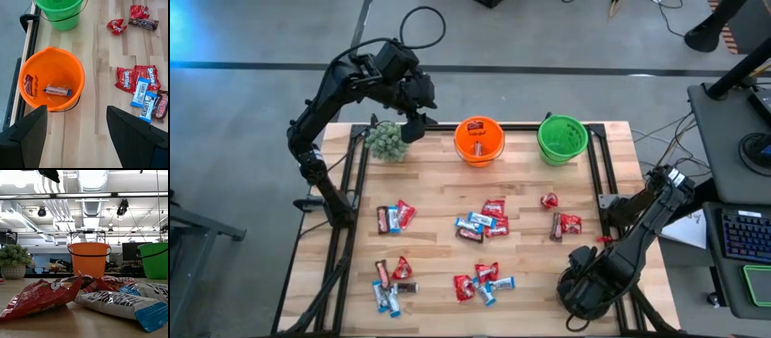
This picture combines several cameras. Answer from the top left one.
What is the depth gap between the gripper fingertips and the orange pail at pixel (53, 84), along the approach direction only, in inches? 14.9 inches.
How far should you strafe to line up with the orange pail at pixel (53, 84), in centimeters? Left by 4.8 centimeters.
